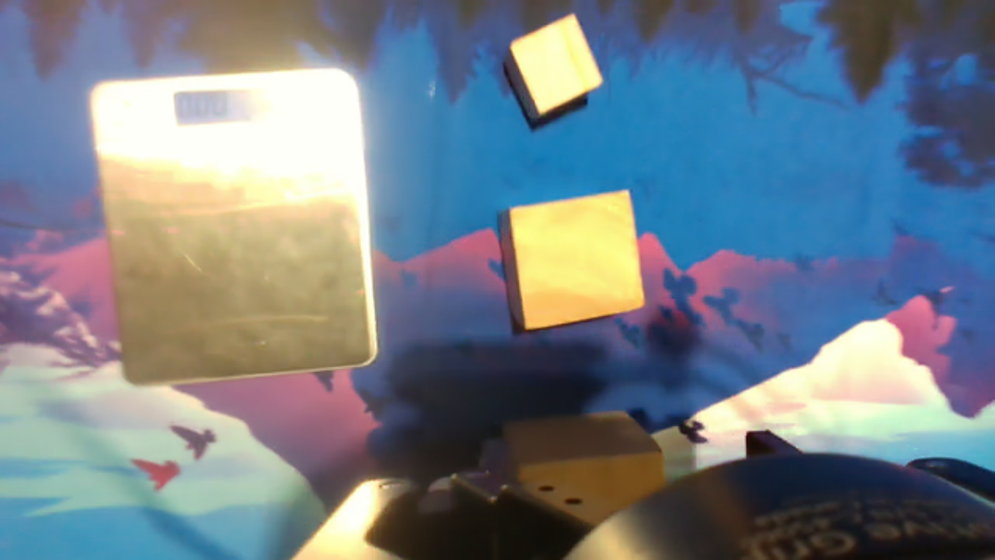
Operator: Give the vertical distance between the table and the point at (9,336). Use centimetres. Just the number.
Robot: 0.0
